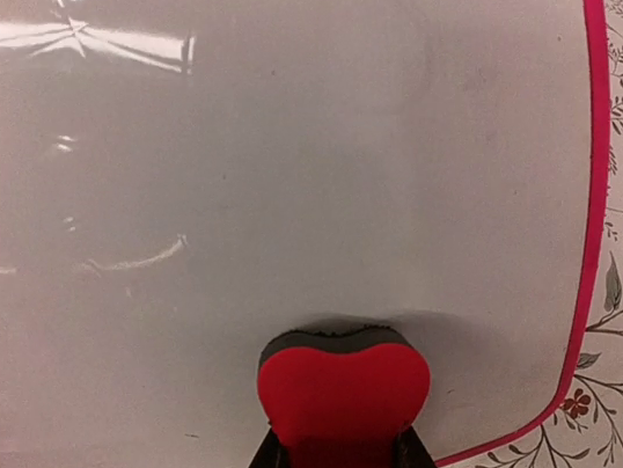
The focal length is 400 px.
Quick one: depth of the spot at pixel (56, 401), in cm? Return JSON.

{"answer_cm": 10.4}

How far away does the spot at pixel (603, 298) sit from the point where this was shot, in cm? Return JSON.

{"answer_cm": 16.7}

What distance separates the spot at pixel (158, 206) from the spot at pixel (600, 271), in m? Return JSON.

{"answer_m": 0.210}

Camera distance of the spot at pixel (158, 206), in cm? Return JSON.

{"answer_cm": 7.7}

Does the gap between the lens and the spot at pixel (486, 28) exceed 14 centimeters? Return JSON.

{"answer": false}

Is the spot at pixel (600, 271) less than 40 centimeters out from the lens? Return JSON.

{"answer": true}

